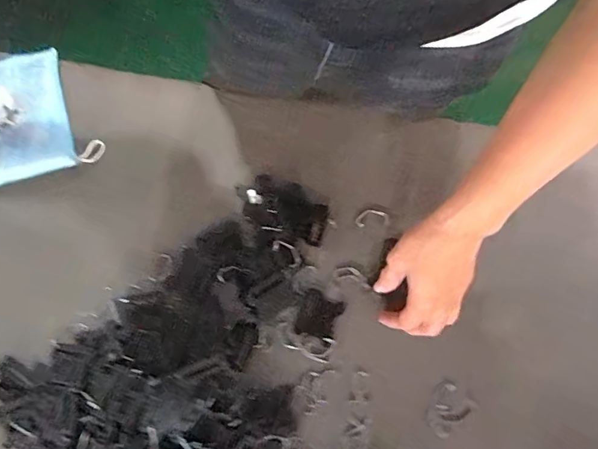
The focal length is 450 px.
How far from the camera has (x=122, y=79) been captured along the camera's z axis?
554 millimetres

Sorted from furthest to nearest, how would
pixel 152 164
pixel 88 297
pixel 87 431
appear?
pixel 152 164 > pixel 88 297 > pixel 87 431

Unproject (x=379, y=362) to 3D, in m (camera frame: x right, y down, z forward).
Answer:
(0.079, 0.140, 0.483)

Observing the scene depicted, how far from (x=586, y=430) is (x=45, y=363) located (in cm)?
55.1

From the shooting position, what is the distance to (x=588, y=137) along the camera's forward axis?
0.322m

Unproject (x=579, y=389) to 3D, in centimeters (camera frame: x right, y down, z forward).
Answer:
(28.0, 16.6, 51.0)

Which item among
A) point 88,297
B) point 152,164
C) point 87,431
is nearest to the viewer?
point 87,431

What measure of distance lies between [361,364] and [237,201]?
220 millimetres

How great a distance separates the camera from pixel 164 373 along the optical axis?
17.27 inches

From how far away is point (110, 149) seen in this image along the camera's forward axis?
0.533 metres

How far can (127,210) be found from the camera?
51.7 centimetres

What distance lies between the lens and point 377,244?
0.519 metres

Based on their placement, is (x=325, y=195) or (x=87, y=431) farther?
(x=325, y=195)

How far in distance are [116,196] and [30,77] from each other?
0.185 meters

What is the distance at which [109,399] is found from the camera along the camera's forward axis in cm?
42.5

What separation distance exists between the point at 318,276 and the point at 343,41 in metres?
0.247

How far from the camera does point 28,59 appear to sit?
1.685 feet

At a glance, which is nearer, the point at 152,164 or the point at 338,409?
the point at 338,409

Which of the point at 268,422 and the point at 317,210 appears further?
the point at 317,210

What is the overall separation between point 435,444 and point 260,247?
0.863ft

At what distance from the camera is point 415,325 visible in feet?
1.434

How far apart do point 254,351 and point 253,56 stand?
31.2cm

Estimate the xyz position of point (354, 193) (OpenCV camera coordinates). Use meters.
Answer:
(0.063, -0.037, 0.536)
